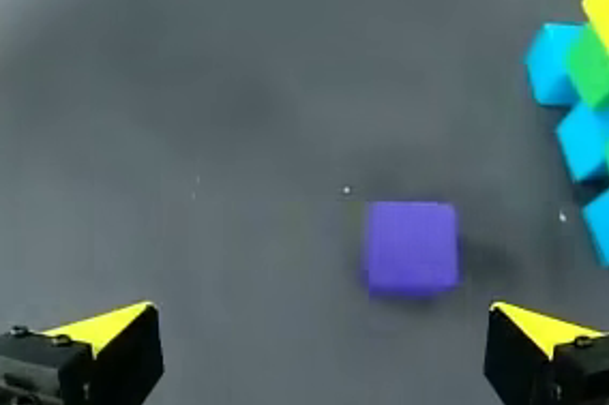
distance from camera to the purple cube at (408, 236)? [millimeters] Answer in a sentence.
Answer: The camera is 151 mm from the purple cube at (408, 236).
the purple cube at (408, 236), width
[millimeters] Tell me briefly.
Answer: 32 mm wide.
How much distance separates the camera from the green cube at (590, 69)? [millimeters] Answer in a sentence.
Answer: It's about 170 mm away.
